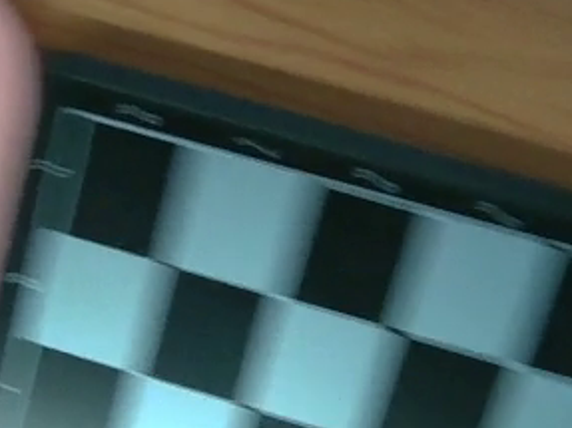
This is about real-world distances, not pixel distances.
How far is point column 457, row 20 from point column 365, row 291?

About 0.076 metres, straight-line.

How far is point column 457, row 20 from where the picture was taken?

Approximately 0.214 metres.

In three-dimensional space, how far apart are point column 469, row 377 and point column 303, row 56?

0.097 metres or so.

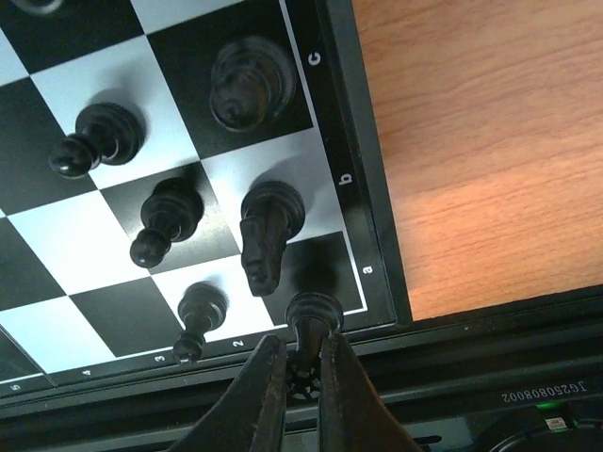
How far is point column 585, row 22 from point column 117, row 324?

About 0.169 metres, straight-line.

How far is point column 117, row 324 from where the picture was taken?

Approximately 0.130 metres.

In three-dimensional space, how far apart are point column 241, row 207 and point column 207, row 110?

0.027 metres or so.

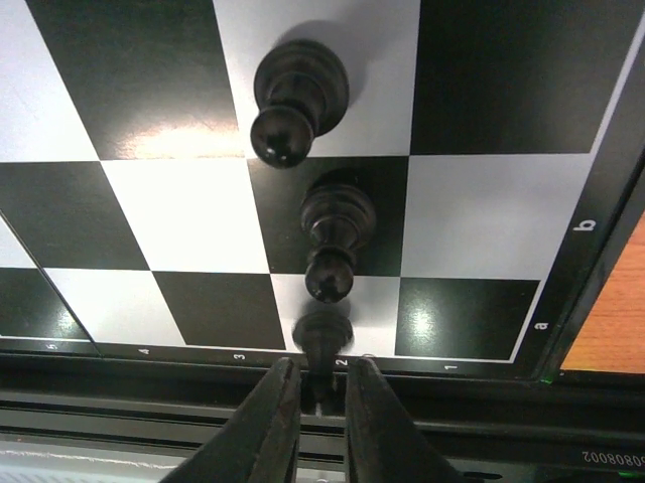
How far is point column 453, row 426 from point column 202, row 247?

About 0.139 metres, straight-line.

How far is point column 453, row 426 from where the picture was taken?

Approximately 0.170 metres.

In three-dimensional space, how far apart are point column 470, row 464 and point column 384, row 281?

0.131 metres or so.

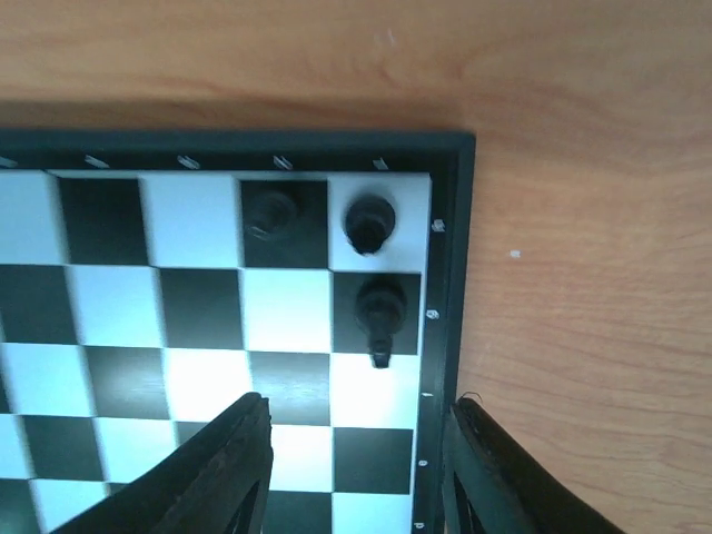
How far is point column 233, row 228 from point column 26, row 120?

About 0.090 metres, straight-line.

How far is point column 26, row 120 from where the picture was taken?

Approximately 0.159 metres.

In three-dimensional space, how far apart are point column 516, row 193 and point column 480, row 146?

0.022 metres or so.

